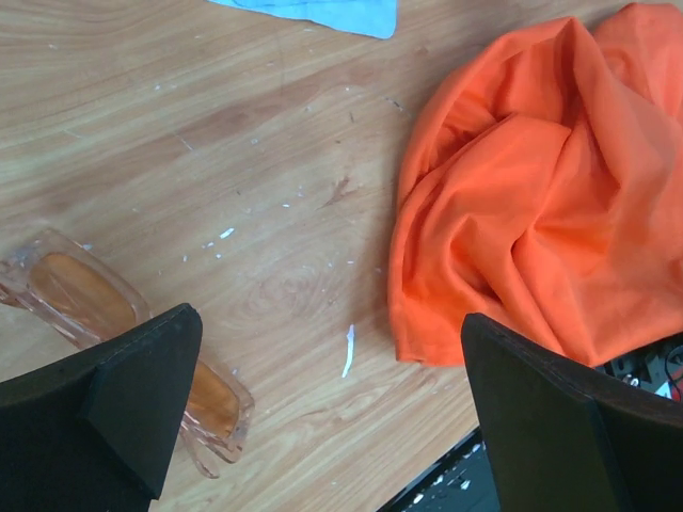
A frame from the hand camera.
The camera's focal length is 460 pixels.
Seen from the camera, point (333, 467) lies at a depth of 0.29 meters.
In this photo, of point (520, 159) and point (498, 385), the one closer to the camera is point (498, 385).
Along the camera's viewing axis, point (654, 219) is 0.40 meters out.
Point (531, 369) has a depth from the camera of 0.10 meters.
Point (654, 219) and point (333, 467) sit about 0.34 meters from each other.
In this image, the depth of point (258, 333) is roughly 0.27 meters.
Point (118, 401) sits 0.09 meters from the camera.
